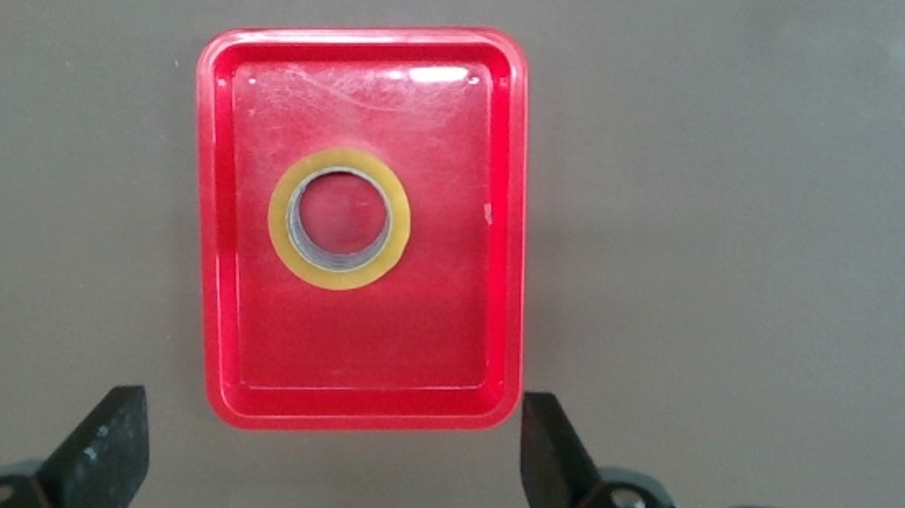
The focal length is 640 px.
### Compute the distance along the gripper's forward axis from the finger tips to the tape @ 317,266. [cm]
Counting only the direction the gripper points, the tape @ 317,266 is ahead of the jaw tips by 33.5 cm.

### My fingers vs the tape @ 317,266: how far apart, left to right (cm)?
To line the gripper up with the tape @ 317,266, it needs to move 3.7 cm to the left.

### Relative to the gripper, is the red tray @ 398,340 on the left? Write 1 for yes and 0 for no.
0

